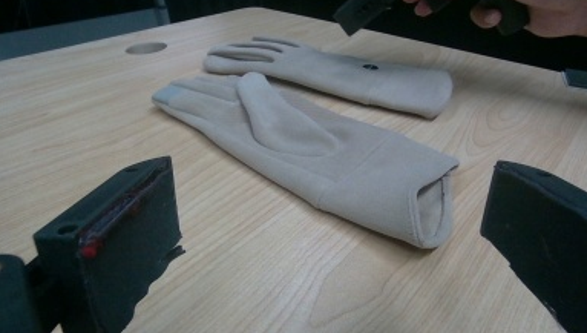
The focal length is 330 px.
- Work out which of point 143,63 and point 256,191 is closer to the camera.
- Point 256,191
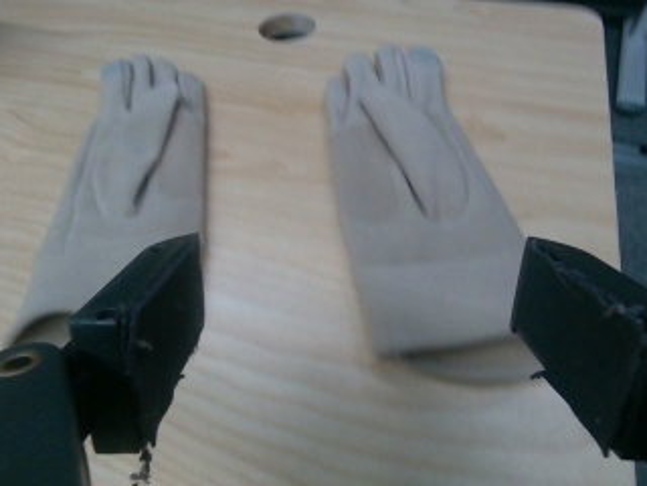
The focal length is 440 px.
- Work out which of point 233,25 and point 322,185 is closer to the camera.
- Point 322,185
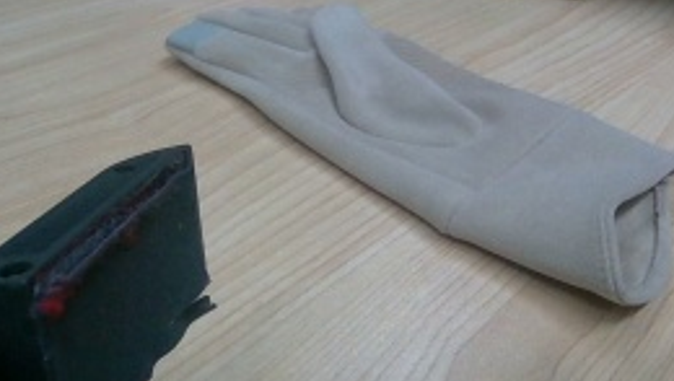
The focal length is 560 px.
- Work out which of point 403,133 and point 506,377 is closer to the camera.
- Point 506,377
